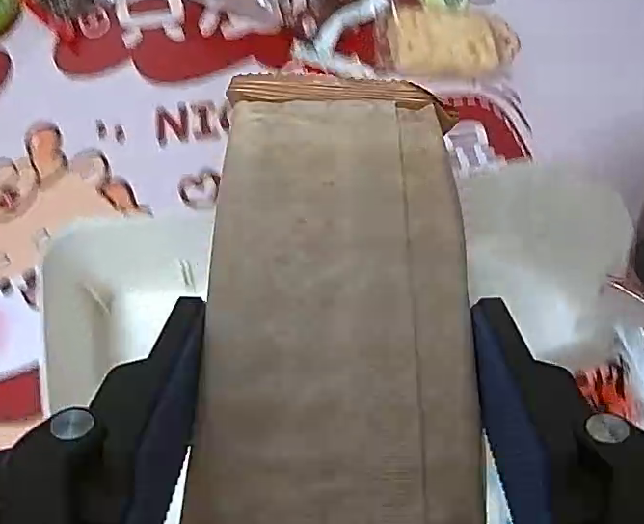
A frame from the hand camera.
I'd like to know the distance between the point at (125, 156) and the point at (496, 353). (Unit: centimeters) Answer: 34.6
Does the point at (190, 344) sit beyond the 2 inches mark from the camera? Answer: Yes
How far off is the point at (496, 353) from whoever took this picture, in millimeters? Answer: 102
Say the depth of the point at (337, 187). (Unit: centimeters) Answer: 13.1
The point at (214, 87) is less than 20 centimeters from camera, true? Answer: No
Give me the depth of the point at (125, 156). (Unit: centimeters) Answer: 39.2
